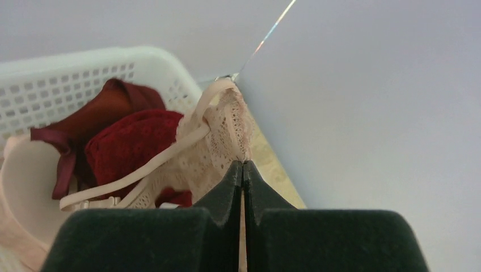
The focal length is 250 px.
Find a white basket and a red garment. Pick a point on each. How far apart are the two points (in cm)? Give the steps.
White basket: at (50, 84), depth ≈ 24.7 cm
Red garment: at (127, 144), depth ≈ 24.8 cm
Offset in the image plane ≈ 9.9 cm
Depth offset = 24.8 - 24.7 = 0.1 cm
Total distance = sqrt(offset in the image plane^2 + depth offset^2) = sqrt(9.9^2 + 0.1^2) = 9.9 cm
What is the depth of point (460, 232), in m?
0.326
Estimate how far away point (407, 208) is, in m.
0.366
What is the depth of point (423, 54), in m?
0.303
